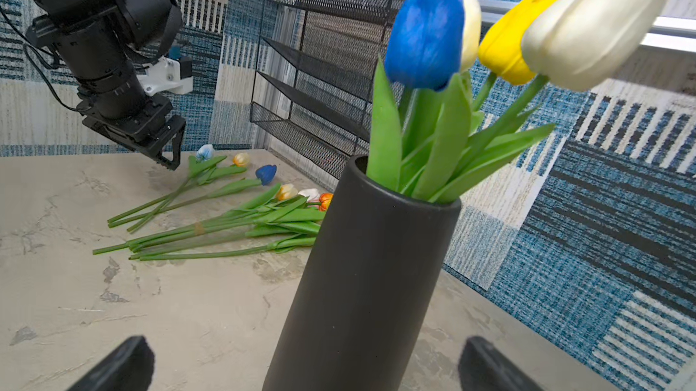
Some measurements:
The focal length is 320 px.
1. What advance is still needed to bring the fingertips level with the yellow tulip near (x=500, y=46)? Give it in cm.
12.3cm in the pointing direction.
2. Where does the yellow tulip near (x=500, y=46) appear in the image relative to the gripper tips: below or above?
The yellow tulip near (x=500, y=46) appears above the gripper tips in the image.
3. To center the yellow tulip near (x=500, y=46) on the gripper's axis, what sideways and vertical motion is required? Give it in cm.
It's 10.7cm right and 6.7cm up in the gripper's frame.
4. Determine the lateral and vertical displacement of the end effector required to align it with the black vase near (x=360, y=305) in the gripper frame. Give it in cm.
To center the black vase near (x=360, y=305) on the tool axis, the gripper moves 3.3cm right and 5.9cm down.
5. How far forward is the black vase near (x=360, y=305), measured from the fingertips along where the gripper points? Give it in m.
Close to 0.072m.
